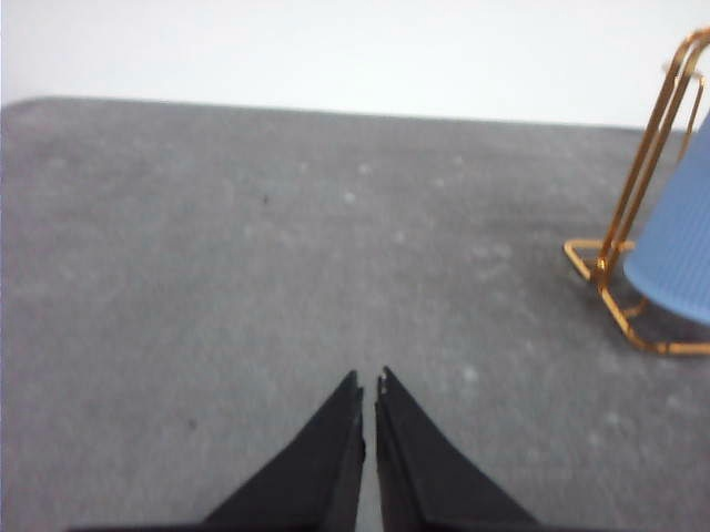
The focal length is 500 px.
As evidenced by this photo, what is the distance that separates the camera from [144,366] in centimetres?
27.7

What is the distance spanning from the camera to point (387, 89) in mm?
675

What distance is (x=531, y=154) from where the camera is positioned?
1.998 ft

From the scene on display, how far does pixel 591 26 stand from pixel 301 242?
49.8cm

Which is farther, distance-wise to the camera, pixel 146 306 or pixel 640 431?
pixel 146 306

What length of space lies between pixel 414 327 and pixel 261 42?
0.48 m

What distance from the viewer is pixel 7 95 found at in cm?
65.6

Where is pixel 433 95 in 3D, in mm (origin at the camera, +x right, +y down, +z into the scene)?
(86, -229, 683)

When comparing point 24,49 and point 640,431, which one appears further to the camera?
point 24,49

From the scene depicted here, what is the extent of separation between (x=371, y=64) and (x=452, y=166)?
0.20 m

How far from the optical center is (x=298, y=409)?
260 mm

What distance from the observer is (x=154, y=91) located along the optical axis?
2.178ft

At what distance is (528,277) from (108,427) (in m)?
0.29

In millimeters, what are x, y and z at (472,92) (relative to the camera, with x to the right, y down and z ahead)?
(138, -233, 681)

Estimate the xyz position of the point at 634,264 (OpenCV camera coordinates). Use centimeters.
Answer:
(15.9, -0.1, 30.5)

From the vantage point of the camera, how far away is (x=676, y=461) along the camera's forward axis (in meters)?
0.25

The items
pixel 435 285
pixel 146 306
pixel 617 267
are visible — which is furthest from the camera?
pixel 617 267

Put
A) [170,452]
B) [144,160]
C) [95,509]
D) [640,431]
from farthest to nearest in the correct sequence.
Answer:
1. [144,160]
2. [640,431]
3. [170,452]
4. [95,509]

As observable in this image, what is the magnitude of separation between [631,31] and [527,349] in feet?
1.76

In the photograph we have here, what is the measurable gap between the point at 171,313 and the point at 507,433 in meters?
0.21

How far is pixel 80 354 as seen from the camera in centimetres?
28.1

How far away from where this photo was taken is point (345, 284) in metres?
0.36
